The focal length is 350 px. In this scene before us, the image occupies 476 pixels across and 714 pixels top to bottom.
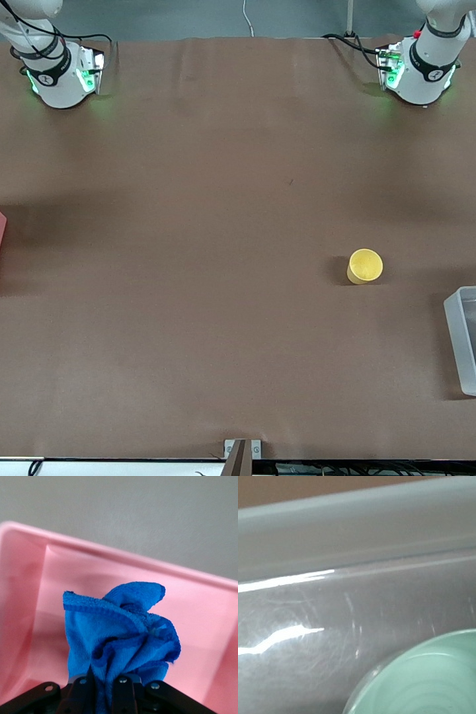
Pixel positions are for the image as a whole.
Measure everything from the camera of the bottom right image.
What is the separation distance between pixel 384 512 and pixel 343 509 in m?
0.019

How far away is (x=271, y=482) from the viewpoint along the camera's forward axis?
8.96 inches

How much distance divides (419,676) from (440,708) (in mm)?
22

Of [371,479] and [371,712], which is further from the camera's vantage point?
[371,479]

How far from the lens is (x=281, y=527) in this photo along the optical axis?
0.140 m

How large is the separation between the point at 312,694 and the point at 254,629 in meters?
0.055

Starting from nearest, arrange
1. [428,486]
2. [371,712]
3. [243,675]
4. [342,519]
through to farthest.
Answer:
[428,486] < [342,519] < [371,712] < [243,675]

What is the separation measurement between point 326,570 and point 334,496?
10.0 centimetres

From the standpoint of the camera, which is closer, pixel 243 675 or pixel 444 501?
pixel 444 501

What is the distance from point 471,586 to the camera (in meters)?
0.221

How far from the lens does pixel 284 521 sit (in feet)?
0.437

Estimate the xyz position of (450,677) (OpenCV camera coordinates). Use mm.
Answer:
(49, 44, 182)

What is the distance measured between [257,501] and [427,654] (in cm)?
14.0

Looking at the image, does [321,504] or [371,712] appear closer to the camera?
[321,504]

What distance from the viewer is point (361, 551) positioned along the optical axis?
21.2 cm

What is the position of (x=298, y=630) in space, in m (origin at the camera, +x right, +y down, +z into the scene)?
(-0.037, 0.023, 0.220)

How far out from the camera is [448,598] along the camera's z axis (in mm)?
221

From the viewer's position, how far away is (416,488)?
0.399 feet

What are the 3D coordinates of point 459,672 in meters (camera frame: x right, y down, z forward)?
(0.054, 0.041, 0.182)

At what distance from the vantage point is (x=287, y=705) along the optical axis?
217 mm

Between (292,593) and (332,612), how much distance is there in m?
0.027

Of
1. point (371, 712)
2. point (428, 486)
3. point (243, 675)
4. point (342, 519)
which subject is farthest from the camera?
point (243, 675)

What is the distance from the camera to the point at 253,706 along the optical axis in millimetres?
217
